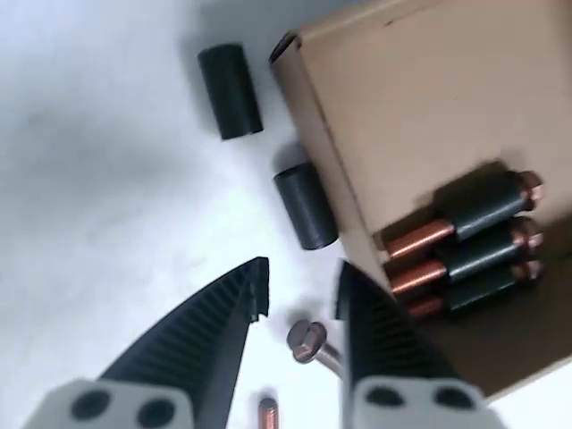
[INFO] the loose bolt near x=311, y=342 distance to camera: 17.3 cm
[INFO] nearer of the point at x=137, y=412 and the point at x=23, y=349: the point at x=137, y=412
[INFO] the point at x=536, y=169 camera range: 19.5 cm
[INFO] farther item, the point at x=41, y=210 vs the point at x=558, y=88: the point at x=558, y=88
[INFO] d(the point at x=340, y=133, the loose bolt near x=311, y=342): 9.1 cm
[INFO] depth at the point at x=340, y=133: 17.3 cm
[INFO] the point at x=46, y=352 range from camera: 16.6 cm
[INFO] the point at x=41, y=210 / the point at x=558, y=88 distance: 22.9 cm
